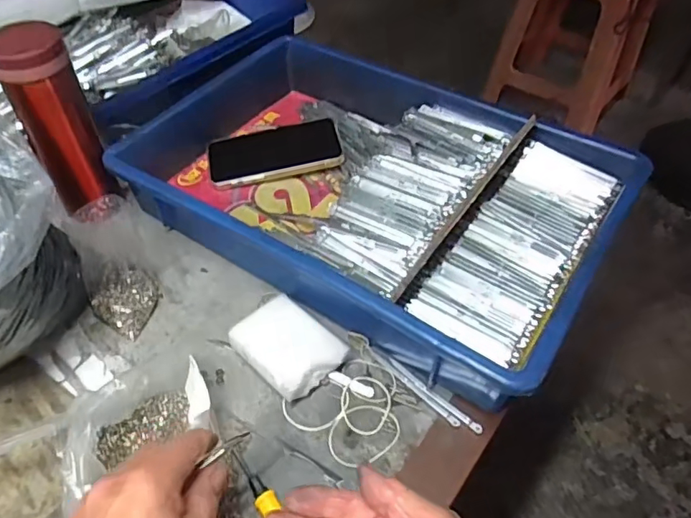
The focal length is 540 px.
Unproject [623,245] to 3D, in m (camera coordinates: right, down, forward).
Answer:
(0.651, -0.031, 1.301)

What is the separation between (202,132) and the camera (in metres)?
0.584

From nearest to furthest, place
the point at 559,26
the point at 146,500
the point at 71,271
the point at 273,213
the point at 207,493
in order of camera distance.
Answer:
the point at 146,500 < the point at 207,493 < the point at 71,271 < the point at 273,213 < the point at 559,26

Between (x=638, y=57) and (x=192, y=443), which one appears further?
(x=638, y=57)

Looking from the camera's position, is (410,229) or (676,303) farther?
(676,303)

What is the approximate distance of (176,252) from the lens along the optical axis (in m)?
0.521

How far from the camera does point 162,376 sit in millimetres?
414

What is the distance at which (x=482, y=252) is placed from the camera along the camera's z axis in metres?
0.453

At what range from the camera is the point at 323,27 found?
216.8cm

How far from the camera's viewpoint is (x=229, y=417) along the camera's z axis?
0.414 m

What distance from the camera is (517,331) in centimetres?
40.3

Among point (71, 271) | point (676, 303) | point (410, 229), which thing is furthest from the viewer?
point (676, 303)

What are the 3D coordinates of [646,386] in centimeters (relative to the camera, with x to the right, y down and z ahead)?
(61.7, 26.2, 114.1)

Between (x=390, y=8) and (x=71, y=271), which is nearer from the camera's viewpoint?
(x=71, y=271)

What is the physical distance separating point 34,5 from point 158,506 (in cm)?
58.9

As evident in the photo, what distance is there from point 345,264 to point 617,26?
1208 millimetres

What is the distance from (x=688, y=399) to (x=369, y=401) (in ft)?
3.145

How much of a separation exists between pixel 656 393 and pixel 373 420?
3.128 ft

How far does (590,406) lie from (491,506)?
30.3 cm

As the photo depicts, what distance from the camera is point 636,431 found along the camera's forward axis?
1.063 m

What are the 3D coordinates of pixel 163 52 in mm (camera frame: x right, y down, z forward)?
(-216, -245, 628)

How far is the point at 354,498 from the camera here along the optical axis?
31.1 centimetres

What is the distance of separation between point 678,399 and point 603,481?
0.828 ft
